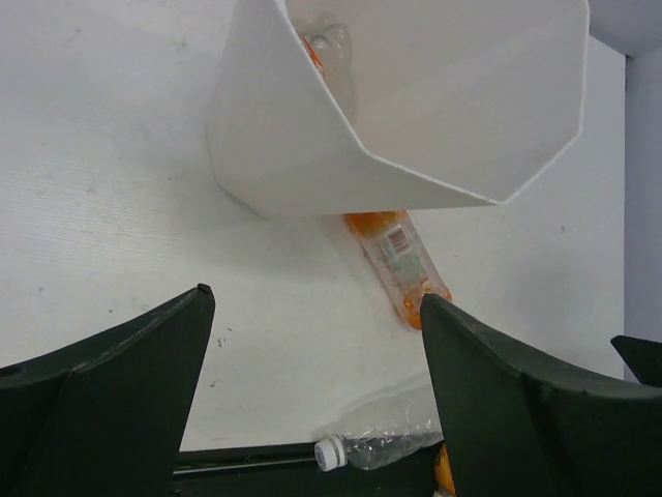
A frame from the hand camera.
Should the white cap at (329,450) go down or up in the frame in order to reach the orange bottle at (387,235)? Answer: up
Please indicate whether the gripper jaws are to the right or left of the orange bottle in the image. Answer: left
If the gripper were moved 10 centimetres forward, would its fingertips pass beyond the orange bottle? (yes/no) Answer: no
